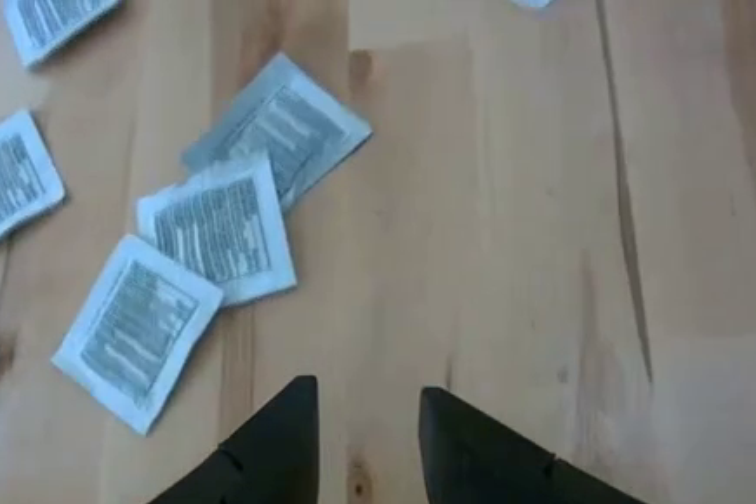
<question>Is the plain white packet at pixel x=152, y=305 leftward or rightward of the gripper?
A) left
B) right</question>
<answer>A)</answer>
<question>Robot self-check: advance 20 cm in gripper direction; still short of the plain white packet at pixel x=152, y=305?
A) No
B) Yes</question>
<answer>A)</answer>
